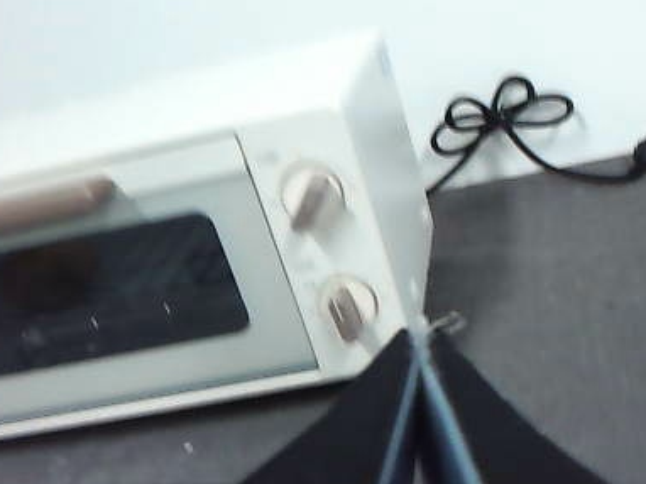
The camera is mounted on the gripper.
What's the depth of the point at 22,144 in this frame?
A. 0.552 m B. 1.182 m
A
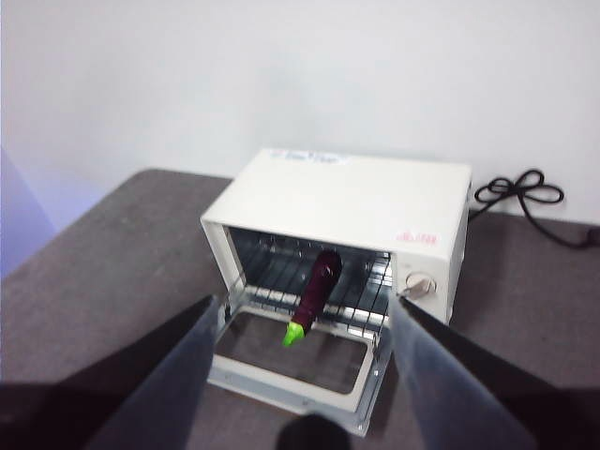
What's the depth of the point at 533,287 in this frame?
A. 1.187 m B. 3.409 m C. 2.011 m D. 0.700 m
D
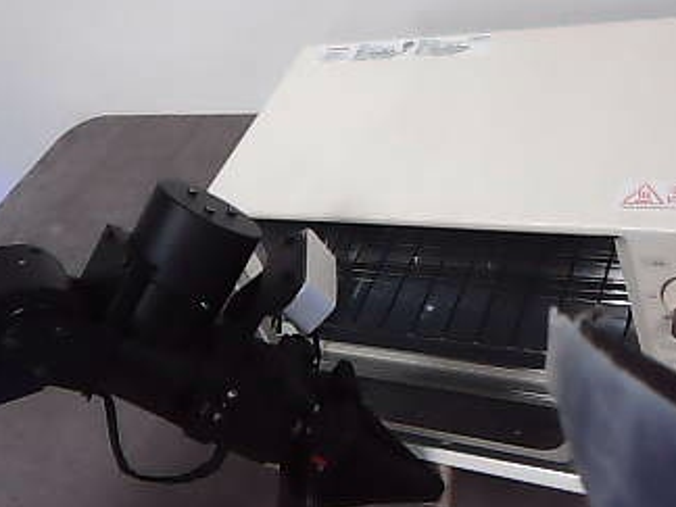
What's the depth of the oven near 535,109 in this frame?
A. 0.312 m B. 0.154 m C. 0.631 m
C
